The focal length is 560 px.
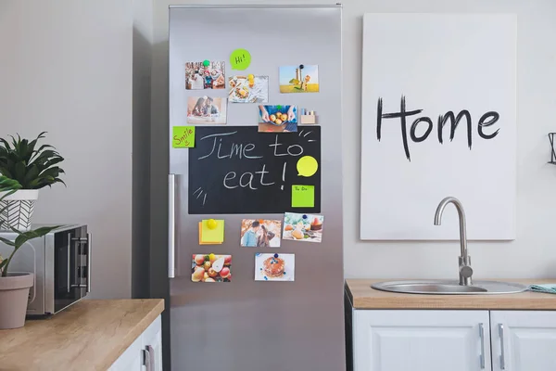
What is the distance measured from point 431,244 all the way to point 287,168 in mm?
956

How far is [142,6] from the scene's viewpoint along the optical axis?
8.50ft

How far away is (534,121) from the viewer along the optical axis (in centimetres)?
270

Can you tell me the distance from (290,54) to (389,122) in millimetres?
737

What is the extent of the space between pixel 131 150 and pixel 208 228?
1.71ft

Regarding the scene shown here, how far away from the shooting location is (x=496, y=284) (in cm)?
247

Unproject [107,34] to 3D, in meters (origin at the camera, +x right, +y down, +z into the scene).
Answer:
(-0.72, -0.63, 2.36)

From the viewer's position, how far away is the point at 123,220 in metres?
2.34

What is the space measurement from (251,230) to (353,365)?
0.66 meters

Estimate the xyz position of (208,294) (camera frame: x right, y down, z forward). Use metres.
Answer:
(-0.27, 0.41, 2.13)

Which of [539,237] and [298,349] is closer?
[298,349]

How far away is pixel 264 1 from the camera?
2.64 metres

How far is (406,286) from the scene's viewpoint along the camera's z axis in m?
2.51

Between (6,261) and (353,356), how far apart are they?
50.6 inches

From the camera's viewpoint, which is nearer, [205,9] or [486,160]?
[205,9]

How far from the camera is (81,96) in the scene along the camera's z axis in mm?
2359

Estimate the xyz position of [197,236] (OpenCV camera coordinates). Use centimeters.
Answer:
(-30, 19, 213)

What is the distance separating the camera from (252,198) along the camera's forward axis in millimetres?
2139

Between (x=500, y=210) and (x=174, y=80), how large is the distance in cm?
162

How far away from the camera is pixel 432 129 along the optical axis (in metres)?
2.67

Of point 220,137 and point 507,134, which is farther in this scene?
point 507,134
